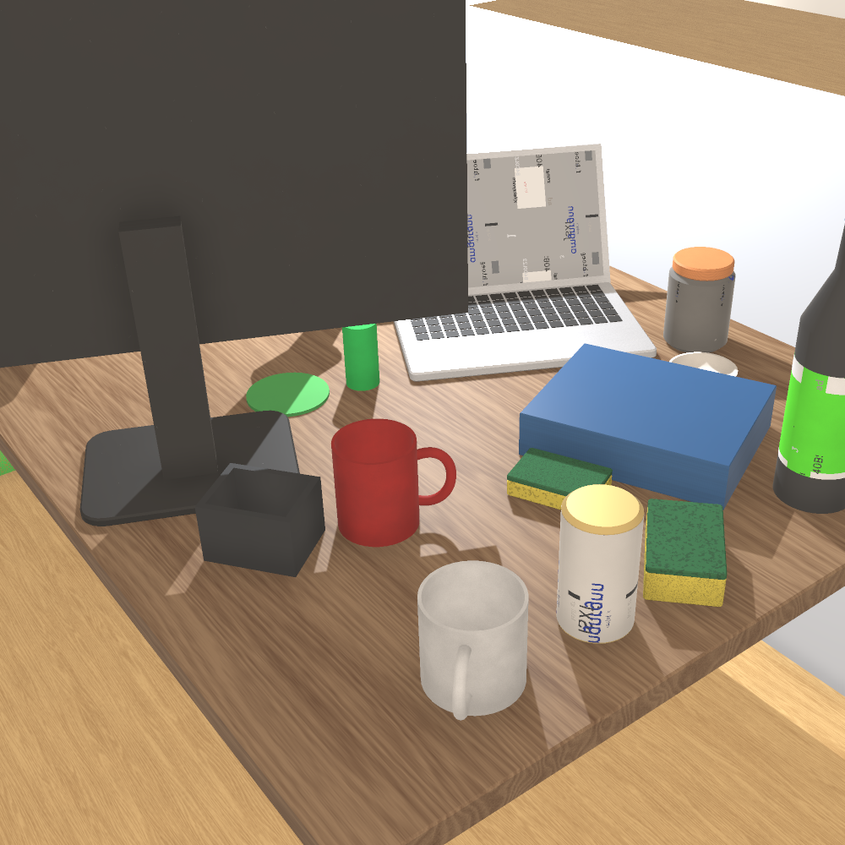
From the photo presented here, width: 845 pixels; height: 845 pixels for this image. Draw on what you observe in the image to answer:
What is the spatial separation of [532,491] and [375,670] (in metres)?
0.27

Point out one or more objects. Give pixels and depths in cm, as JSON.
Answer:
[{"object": "mug", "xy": [384, 487], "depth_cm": 102.3}, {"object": "can", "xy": [599, 563], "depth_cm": 88.7}]

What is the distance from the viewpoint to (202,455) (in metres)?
1.14

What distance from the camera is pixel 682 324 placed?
1345 millimetres

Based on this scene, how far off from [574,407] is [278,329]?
31.4 centimetres

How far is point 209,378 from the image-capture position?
1.35m

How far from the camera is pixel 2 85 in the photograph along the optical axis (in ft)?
3.11

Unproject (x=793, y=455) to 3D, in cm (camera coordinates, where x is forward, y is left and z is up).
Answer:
(106.7, -35.4, -3.2)

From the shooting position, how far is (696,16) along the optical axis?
5.89 meters

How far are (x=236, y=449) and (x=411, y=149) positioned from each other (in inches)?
14.57

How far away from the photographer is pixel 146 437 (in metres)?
1.22

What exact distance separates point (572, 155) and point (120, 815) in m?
1.12

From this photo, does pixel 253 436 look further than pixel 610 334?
No

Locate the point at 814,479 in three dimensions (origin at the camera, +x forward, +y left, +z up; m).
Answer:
(1.064, -0.372, -0.054)

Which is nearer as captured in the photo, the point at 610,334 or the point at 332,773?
the point at 332,773

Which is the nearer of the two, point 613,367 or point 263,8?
point 263,8

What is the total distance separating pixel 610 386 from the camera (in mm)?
1198

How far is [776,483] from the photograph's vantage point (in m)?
1.10
